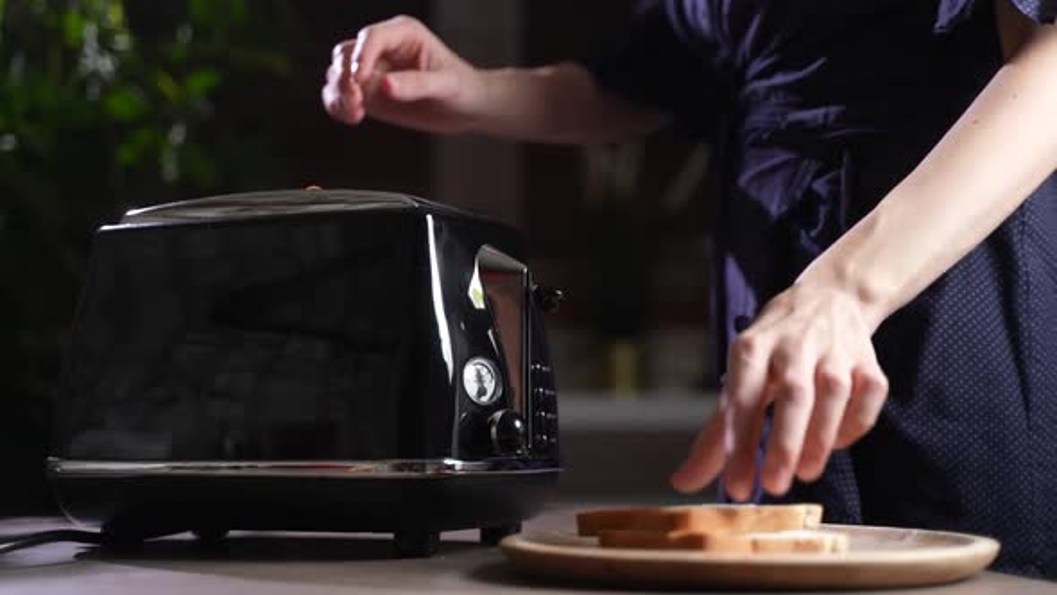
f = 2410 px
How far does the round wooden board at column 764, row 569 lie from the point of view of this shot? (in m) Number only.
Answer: 1.144
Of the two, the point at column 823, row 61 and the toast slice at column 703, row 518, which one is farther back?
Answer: point at column 823, row 61
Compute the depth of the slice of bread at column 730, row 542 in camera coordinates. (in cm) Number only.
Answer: 118.5
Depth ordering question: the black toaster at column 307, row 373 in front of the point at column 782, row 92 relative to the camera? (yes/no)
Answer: Yes
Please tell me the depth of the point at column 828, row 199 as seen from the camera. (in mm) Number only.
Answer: 1561
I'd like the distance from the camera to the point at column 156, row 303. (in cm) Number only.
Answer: 140.4
